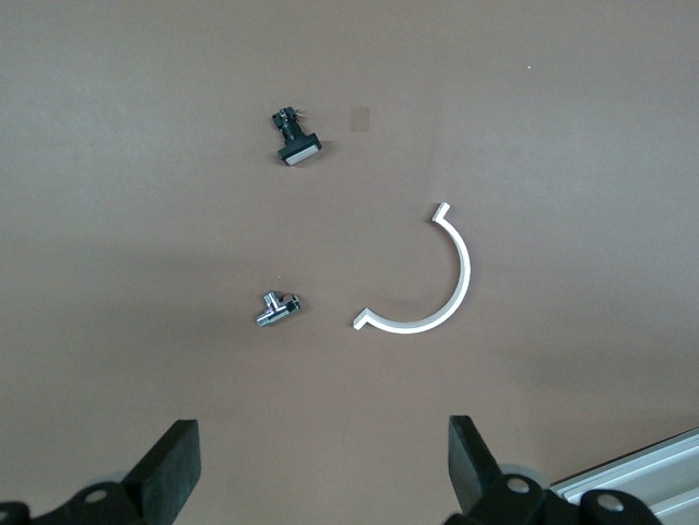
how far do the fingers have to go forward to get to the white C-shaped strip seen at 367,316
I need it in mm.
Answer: 385 millimetres
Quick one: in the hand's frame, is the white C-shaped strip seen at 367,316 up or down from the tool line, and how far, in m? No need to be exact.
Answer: Down 0.04 metres
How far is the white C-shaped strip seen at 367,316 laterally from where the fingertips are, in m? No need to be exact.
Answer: Right 0.03 metres
